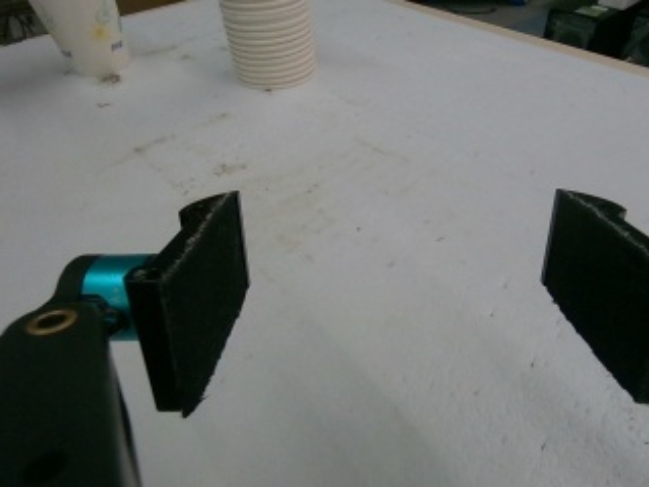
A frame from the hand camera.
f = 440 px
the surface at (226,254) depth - 10 centimetres
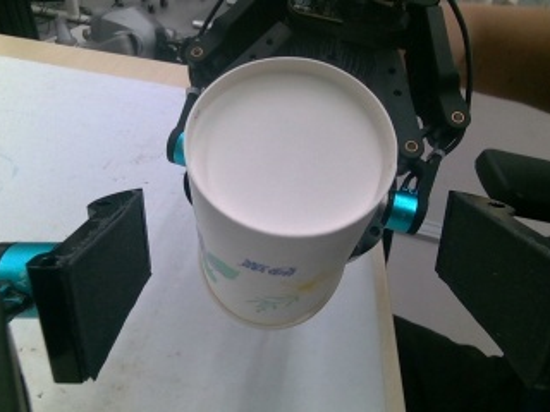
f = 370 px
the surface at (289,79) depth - 10 centimetres
